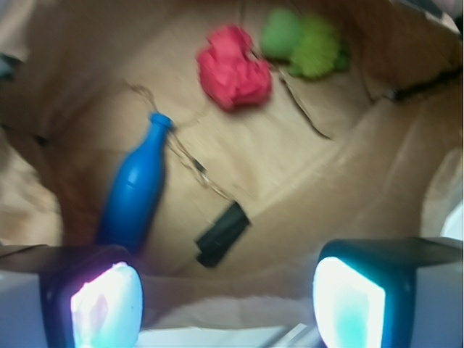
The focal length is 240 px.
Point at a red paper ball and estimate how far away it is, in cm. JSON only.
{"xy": [234, 67], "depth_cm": 16.0}
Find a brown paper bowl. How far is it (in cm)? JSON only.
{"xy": [341, 188], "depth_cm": 17.6}
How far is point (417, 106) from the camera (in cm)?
13.9
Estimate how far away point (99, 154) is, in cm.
19.9
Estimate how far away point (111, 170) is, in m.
0.20
